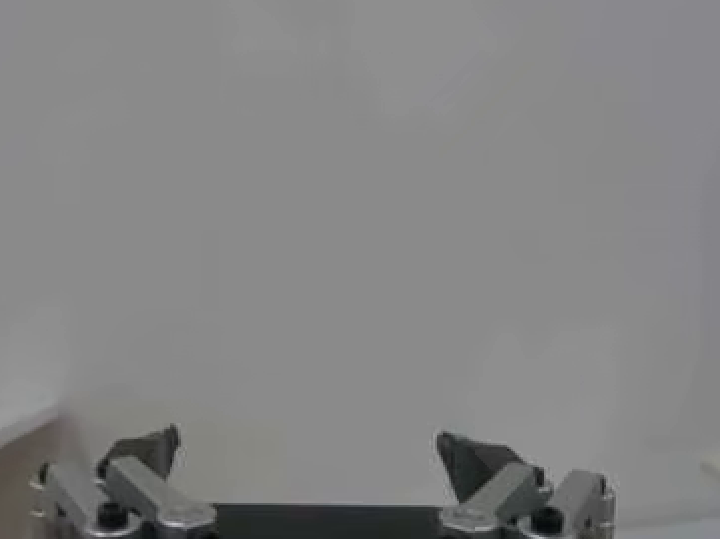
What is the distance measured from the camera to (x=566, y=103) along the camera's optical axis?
0.649 metres

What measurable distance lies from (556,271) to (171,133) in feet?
1.358

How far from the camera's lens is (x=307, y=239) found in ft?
2.219

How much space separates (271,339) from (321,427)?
0.106 m

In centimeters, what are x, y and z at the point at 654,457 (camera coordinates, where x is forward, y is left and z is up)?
(66.0, -28.0, -18.0)

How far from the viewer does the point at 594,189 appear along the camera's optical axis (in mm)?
652

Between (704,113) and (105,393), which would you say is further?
(105,393)

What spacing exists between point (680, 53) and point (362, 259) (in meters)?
0.348

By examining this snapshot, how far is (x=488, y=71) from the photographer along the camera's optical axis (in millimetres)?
653

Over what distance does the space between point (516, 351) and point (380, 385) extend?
138 mm

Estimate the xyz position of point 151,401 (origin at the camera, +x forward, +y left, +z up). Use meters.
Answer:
(0.701, 0.229, -0.145)

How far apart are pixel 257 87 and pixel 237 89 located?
21 millimetres

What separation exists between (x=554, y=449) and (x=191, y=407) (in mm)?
374

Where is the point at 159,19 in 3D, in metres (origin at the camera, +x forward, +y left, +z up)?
(0.676, 0.211, 0.263)

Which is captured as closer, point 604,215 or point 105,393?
point 604,215

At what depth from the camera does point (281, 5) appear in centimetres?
66.5

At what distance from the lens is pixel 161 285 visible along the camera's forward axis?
2.271 feet

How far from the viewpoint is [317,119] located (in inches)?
26.33

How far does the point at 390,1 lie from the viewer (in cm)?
65.6

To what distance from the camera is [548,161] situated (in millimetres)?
654
